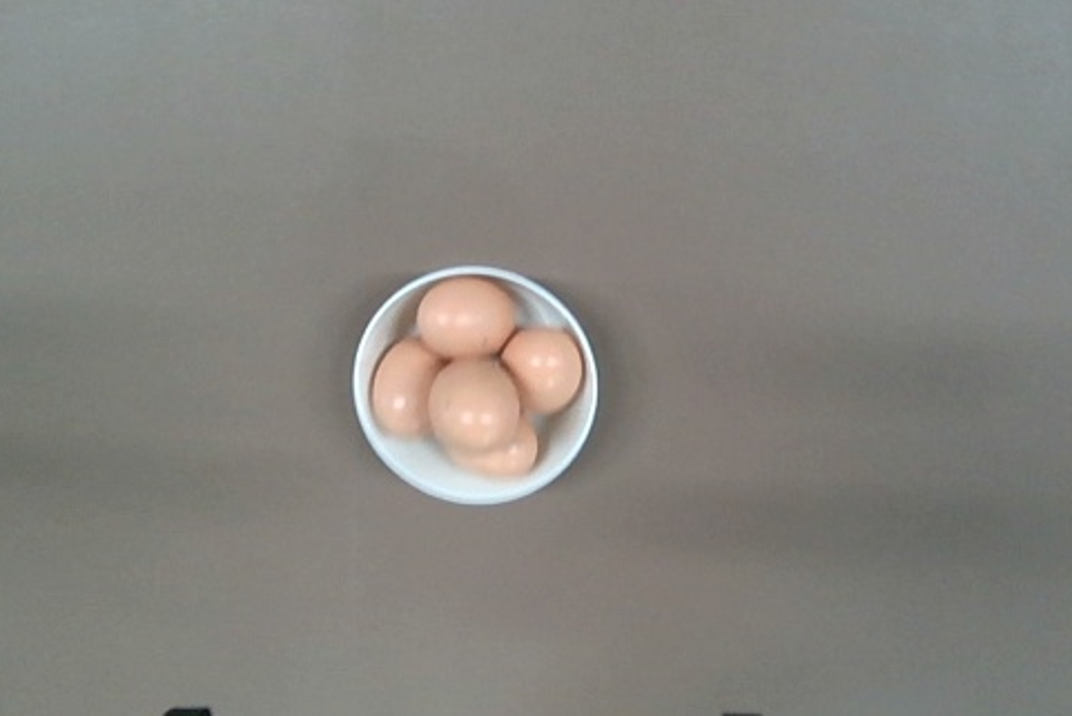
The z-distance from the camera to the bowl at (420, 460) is 0.442m.
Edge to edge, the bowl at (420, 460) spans 0.120m.
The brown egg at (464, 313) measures 0.046m across.
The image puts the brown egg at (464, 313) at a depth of 0.406m.
